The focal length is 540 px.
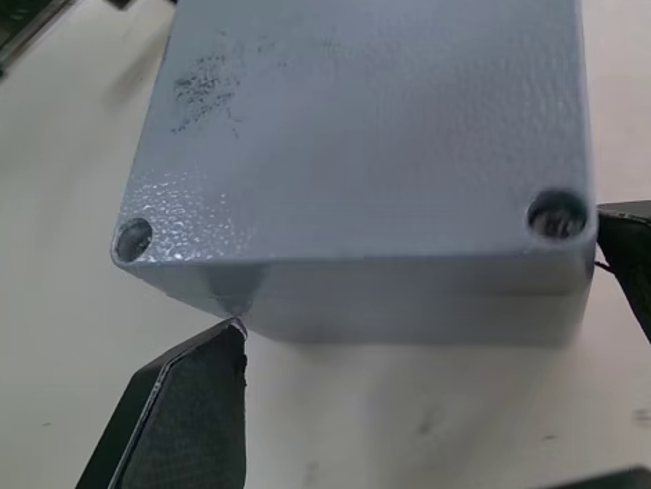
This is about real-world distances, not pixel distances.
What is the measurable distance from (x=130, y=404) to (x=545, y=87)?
0.241 feet

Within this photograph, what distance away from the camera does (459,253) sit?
0.07 meters

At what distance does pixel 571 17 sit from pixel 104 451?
88 millimetres

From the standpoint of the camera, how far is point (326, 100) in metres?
0.09

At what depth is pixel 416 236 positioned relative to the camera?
7.2 cm

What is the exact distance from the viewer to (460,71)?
0.08 meters

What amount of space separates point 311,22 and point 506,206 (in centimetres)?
5.0

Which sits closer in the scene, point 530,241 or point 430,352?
point 530,241

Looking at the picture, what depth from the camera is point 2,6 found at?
14.0cm

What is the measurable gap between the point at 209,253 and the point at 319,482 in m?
0.06

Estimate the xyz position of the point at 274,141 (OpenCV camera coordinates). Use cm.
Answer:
(-0.8, -1.6, 8.8)

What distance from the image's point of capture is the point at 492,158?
72mm

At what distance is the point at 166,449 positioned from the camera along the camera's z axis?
75 mm

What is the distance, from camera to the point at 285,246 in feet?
0.26

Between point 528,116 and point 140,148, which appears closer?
point 528,116

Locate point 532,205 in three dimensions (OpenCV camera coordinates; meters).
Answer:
(0.027, -0.005, 0.067)

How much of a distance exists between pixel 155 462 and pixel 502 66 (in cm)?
7.3

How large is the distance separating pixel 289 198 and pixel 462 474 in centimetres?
6.7

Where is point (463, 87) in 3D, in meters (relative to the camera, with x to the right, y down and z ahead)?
(0.020, -0.023, 0.078)

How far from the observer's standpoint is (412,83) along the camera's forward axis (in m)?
0.08
